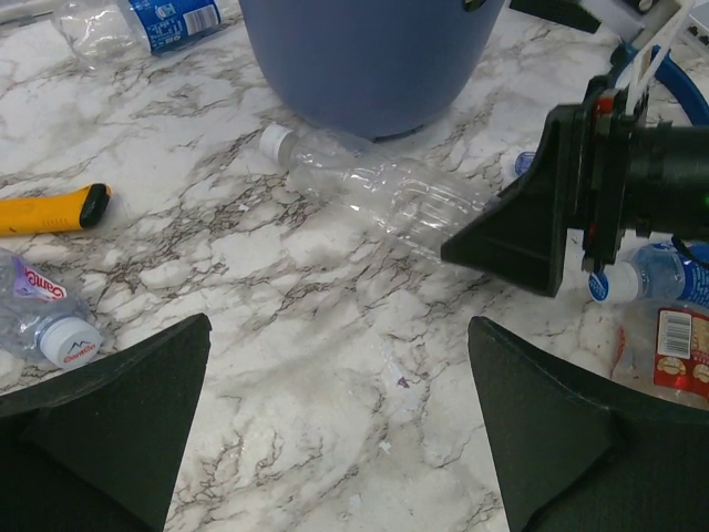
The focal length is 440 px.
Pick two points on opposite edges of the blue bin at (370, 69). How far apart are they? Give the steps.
Real span ≈ 17.2 cm
Opposite edges: (261, 69), (473, 69)
Apparent span = 473 − 261 = 212 px
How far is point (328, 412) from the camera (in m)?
0.309
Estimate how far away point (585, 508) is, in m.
0.075
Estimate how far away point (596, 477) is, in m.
0.071
